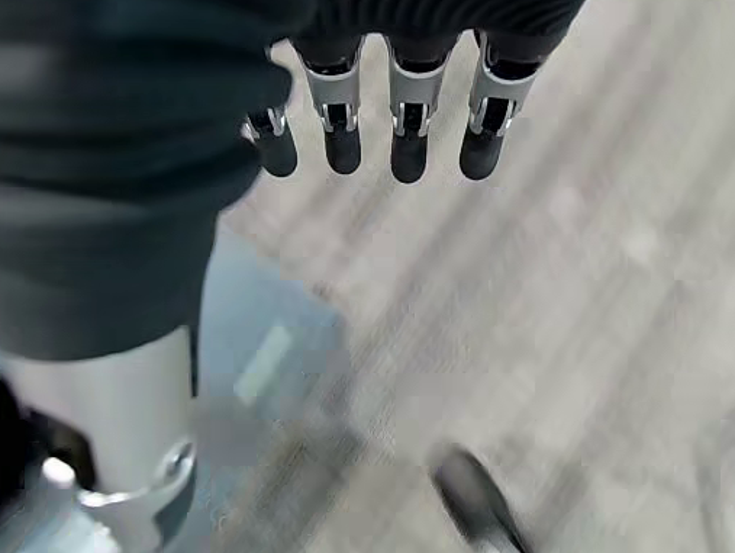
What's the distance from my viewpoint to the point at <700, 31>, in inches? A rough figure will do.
25

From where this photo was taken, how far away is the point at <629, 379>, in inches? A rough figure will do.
22

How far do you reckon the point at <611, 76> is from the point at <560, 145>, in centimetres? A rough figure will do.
13

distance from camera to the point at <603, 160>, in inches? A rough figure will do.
25

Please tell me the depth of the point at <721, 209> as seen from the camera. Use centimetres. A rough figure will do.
59

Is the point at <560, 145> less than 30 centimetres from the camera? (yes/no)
no

